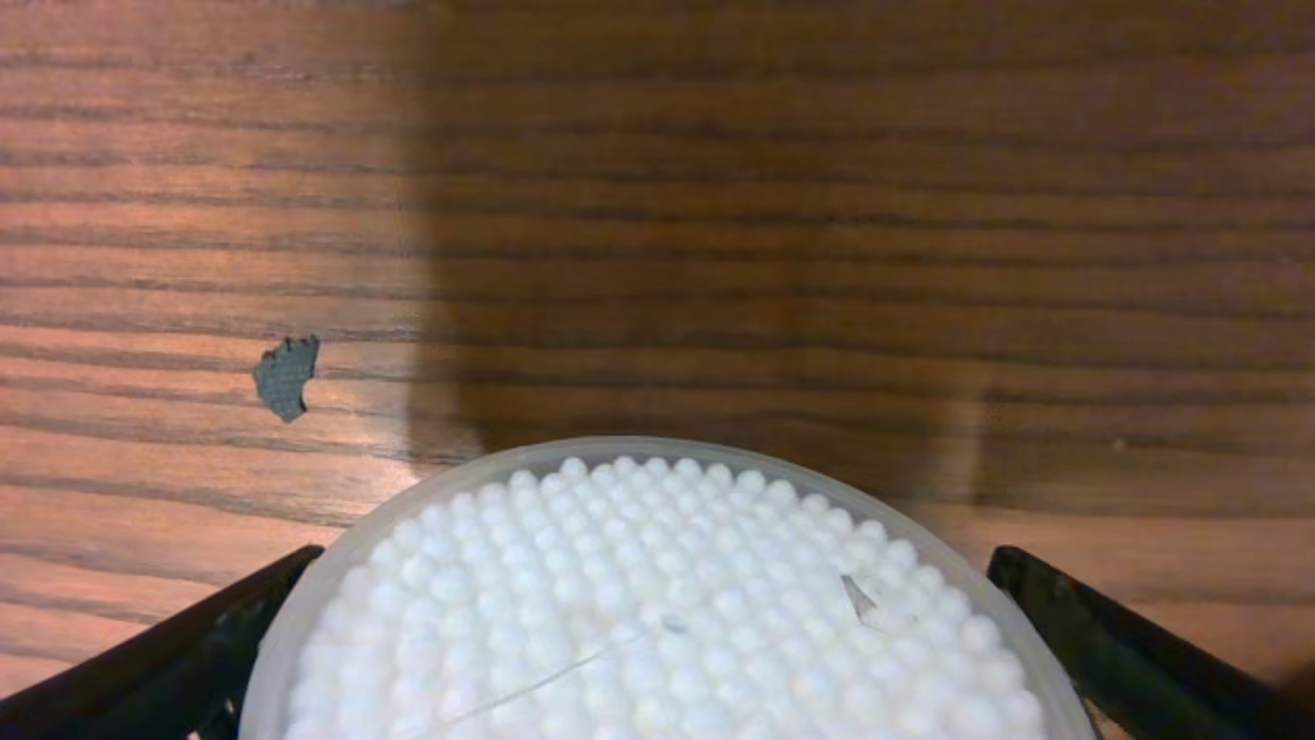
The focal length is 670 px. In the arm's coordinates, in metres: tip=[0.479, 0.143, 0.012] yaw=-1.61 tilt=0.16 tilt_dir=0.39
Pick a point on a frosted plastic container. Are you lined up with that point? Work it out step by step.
Frosted plastic container: pixel (541, 459)
Spot straight below the gripper: (658, 538)
Gap right in the picture ≈ -0.017 m
Gap up in the picture ≈ 0.018 m
Picture right, in the arm's axes = (cos(yaw), sin(yaw)) = (cos(-1.61), sin(-1.61)) = (-0.039, -0.999)
Picture up, in the arm's axes = (-sin(yaw), cos(yaw)) = (0.999, -0.039)
Move = gap right · picture right + gap up · picture up = -0.017 · (-0.039, -0.999) + 0.018 · (0.999, -0.039) = (0.019, 0.016) m
Target = tip + move = (0.479, 0.143) + (0.019, 0.016) = (0.498, 0.159) m
Distance to move = √(0.019² + 0.016²) = 0.025 m
Lined up (within 0.02 m)? 0.025 ≥ 0.02, so no
